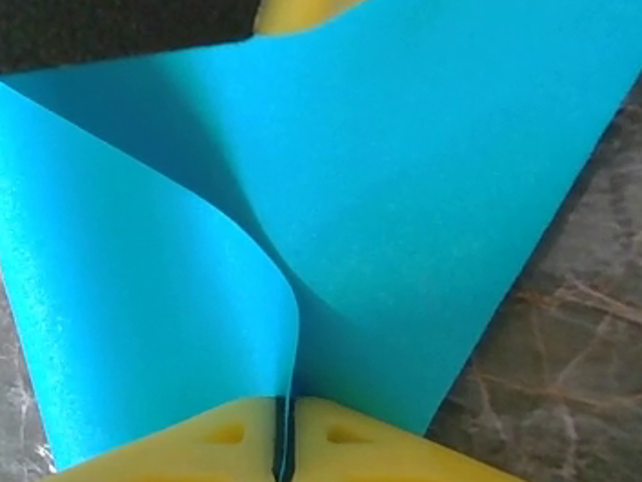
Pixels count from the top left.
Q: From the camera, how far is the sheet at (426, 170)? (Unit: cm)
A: 8.1 centimeters
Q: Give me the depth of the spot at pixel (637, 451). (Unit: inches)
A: 3.1 inches
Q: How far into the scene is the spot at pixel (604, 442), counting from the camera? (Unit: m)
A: 0.079 meters
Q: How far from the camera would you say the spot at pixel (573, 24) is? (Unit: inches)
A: 2.8 inches
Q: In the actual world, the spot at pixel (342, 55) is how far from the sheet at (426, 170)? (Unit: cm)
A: 1.7 centimeters
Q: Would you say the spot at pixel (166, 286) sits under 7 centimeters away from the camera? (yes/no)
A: no
